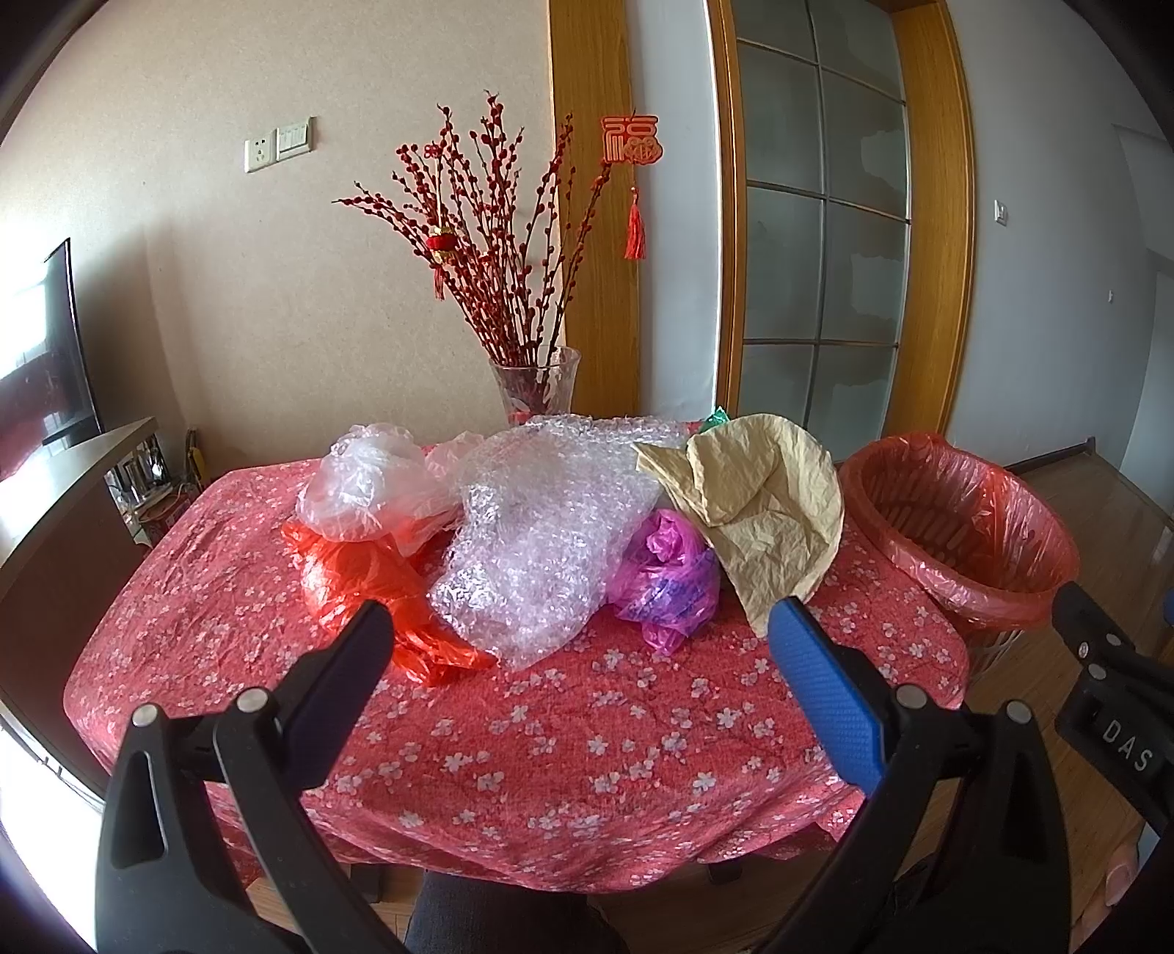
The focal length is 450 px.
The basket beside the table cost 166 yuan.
depth of the tassel located at (635, 234)
[cm] Number only.
=> 45.2
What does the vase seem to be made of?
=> It seems to be made of clear glass.
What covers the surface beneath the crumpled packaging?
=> It is covered by a red tablecloth with a pale flower pattern.
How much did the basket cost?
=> 166 yuan
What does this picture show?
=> A gripper with two jaws faces a cloth-covered table holding crumpled bags, bubble wrap and a vase of red-berried branches, with a lined basket beside it.
Does the scrunched pink-purple bag located at (672, 577) measure less than 12 centimeters from side to side?
=> yes
